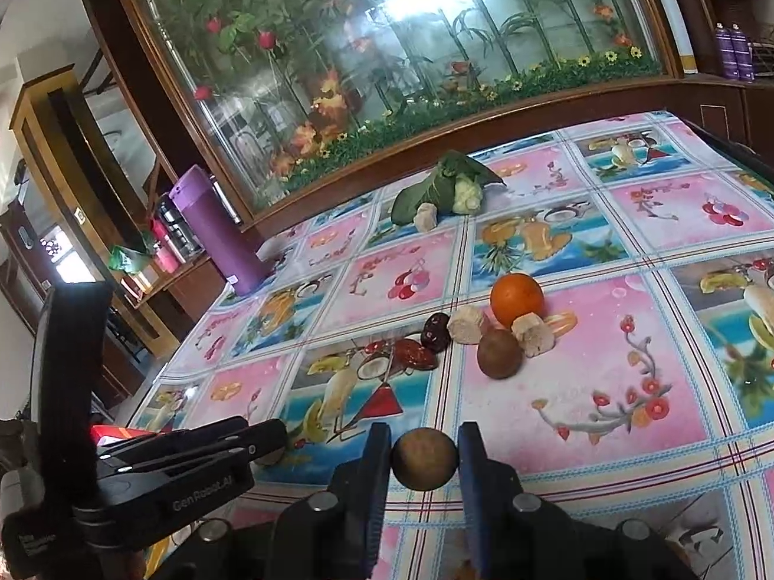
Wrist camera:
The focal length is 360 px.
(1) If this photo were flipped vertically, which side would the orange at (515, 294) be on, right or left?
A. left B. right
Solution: B
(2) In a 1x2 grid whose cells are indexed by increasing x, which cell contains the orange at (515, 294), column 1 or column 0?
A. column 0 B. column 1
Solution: B
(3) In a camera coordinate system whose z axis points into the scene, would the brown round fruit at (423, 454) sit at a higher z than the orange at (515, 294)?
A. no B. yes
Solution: A
